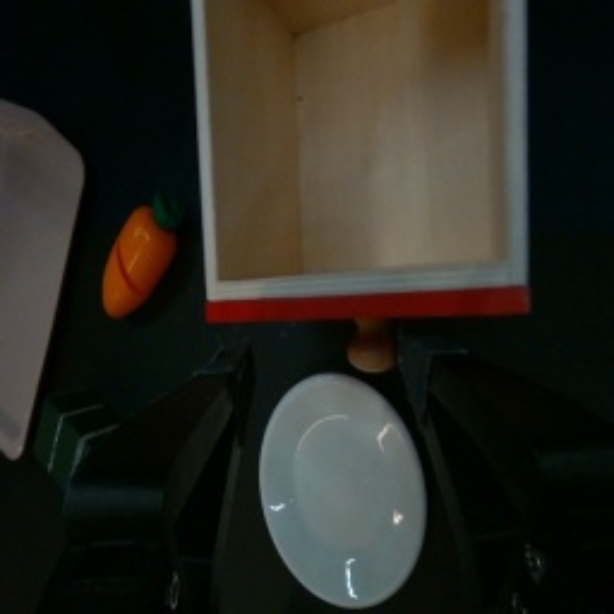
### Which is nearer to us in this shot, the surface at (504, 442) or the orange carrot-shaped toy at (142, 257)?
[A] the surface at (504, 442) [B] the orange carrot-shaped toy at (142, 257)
A

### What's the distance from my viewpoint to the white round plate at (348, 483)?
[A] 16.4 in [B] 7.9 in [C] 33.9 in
B

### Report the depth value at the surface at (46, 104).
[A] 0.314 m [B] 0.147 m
A

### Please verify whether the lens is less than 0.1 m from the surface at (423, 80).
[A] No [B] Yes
A

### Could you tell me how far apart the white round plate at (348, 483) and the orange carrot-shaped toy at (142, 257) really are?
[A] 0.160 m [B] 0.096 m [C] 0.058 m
A

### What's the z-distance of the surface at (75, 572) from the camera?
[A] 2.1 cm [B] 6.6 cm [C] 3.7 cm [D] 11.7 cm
B

